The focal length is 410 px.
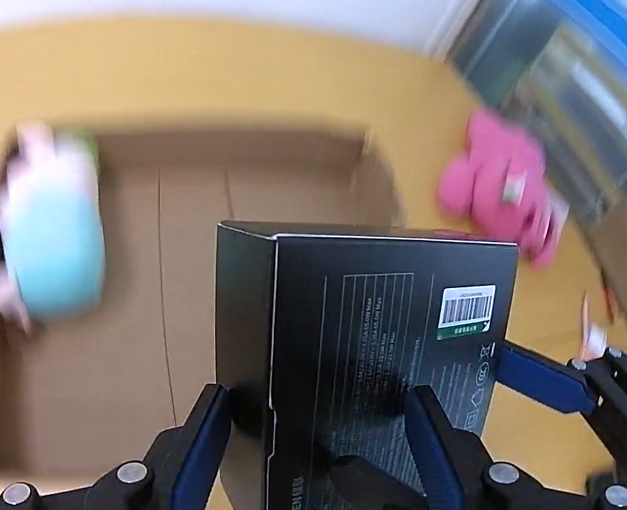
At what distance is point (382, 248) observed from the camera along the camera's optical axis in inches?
4.35

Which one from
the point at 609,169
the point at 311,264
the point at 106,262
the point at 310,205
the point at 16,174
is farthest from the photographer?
the point at 609,169

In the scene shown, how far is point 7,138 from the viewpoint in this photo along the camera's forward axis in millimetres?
451

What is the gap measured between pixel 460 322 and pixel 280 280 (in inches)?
2.76

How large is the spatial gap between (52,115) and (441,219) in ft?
2.045

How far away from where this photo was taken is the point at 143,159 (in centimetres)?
43.6

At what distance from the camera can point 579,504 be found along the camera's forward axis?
2.47 inches

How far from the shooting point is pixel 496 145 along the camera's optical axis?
0.659 m

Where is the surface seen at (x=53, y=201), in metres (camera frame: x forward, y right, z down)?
(0.322, -0.240, -0.053)

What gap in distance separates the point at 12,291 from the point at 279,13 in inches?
31.08

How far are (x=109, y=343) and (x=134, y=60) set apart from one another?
0.517 metres

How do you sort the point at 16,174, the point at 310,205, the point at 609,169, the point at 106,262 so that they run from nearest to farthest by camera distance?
the point at 16,174 → the point at 106,262 → the point at 310,205 → the point at 609,169

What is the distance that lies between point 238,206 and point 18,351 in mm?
308

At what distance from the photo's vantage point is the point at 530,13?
30.05 inches

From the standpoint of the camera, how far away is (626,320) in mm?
663

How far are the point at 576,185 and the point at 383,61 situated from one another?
527 millimetres

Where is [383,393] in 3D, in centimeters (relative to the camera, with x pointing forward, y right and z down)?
(11.8, 2.1, 4.2)

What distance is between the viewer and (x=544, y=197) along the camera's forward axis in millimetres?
594

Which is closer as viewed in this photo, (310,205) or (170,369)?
(170,369)

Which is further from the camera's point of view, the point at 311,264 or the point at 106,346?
the point at 106,346

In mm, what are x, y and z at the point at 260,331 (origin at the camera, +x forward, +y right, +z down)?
(101, -13, 19)

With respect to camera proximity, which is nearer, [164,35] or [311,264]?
[311,264]

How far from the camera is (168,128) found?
42.3 centimetres
